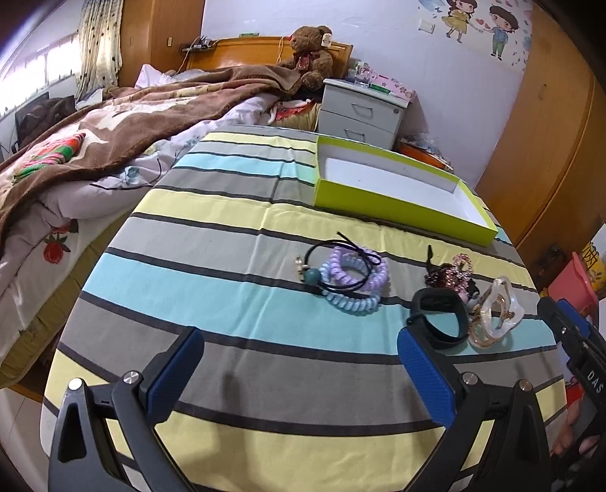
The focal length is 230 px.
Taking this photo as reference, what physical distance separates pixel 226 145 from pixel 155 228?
0.670 ft

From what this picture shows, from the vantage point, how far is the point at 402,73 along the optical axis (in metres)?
0.961

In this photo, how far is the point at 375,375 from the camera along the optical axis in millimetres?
138

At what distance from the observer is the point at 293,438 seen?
105 millimetres

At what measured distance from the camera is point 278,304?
0.165m

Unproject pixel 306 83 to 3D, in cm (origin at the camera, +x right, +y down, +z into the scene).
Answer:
(3.6, -88.0, 91.4)

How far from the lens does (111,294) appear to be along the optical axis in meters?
0.141

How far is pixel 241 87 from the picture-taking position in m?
0.749

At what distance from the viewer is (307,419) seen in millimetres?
115

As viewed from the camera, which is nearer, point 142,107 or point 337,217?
point 337,217

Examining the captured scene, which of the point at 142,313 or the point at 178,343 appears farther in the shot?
the point at 142,313

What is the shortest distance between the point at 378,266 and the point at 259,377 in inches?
5.06

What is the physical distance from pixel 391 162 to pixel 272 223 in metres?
0.251

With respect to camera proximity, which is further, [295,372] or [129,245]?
[129,245]

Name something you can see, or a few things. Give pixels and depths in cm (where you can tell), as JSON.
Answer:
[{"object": "empty lime-green tray", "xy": [394, 206], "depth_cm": 23.7}, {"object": "striped tablecloth", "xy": [227, 265], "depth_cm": 18.0}, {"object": "black band", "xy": [438, 316]}, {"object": "brown blanket", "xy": [114, 125]}]

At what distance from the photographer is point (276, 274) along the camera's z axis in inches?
7.15

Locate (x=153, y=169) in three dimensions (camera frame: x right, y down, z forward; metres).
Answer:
(-0.320, -0.200, 0.411)

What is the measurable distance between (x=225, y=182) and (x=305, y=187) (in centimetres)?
9.7
